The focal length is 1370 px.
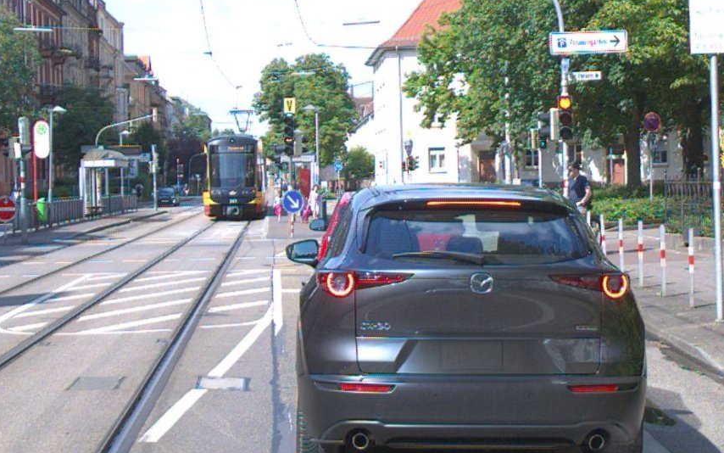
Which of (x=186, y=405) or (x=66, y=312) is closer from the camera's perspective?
(x=186, y=405)

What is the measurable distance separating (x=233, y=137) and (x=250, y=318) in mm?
42101

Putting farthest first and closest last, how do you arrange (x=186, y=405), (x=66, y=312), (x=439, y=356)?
(x=66, y=312) > (x=186, y=405) > (x=439, y=356)

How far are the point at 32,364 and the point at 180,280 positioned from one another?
10.2 meters

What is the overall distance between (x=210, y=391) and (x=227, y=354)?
2265 mm

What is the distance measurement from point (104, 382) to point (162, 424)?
1.99m

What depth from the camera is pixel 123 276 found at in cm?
2359

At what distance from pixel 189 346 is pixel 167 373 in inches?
75.3

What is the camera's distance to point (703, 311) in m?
15.4

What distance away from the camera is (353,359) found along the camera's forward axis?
6.42m

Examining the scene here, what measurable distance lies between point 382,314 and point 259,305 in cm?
1129

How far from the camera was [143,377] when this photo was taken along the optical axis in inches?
439

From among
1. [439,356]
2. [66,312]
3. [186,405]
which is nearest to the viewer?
[439,356]

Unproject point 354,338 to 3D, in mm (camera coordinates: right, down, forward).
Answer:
(-35, 507, 6519)

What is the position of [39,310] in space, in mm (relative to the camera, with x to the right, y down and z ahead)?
(-4056, 1003, 17379)

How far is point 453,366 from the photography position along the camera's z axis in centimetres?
666

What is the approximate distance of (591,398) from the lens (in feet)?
21.2

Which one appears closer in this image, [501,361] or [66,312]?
[501,361]

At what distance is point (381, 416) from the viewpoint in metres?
6.48

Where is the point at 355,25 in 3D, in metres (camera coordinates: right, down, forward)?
(-0.28, -8.56, 60.80)

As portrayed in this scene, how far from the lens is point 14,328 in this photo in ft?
49.9

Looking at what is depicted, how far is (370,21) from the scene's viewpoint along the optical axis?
6086 centimetres
